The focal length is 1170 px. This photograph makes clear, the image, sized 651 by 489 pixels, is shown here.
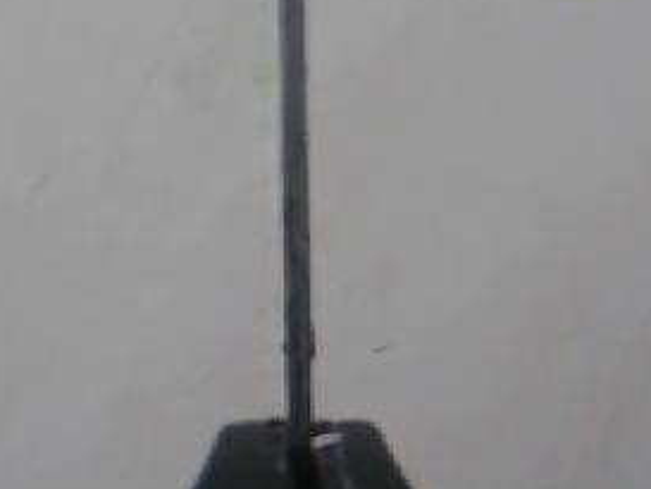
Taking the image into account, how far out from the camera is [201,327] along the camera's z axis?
259 millimetres

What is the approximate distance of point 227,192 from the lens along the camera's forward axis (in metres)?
0.251

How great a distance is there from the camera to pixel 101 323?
0.260 meters

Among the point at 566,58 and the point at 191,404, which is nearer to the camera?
the point at 566,58

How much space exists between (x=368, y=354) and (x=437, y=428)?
22mm

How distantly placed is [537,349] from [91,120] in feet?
0.352

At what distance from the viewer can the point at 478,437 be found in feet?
0.850

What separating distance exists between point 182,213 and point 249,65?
0.035 meters

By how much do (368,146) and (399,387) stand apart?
0.175ft

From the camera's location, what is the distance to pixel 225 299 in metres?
0.256

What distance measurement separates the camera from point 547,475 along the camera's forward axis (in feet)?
0.853

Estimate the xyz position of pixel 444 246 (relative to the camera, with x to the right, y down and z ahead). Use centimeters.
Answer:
(2.5, 0.0, 25.0)

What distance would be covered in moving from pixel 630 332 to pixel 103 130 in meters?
0.120

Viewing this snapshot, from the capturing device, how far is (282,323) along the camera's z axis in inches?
10.10

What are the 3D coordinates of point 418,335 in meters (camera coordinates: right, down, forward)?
(0.020, 0.019, 0.255)

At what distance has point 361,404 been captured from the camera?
0.850 feet

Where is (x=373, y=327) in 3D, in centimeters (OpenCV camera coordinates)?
(1.0, 1.8, 25.5)

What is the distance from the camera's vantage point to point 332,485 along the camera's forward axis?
0.101 m

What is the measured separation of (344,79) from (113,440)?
0.318 feet
